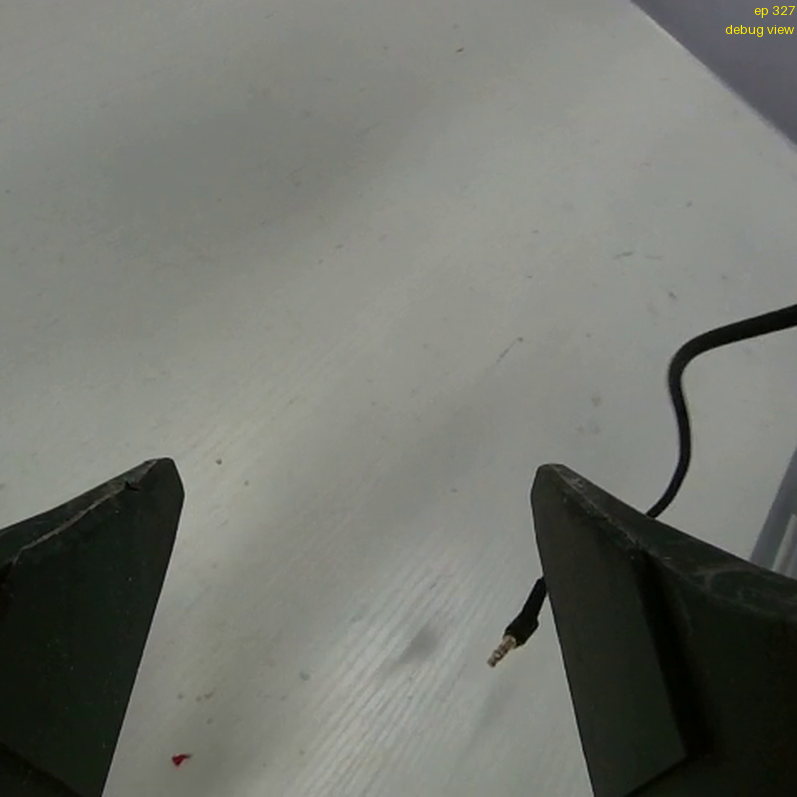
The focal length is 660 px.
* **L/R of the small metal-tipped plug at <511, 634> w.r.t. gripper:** right
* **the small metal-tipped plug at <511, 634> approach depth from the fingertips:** 1 cm
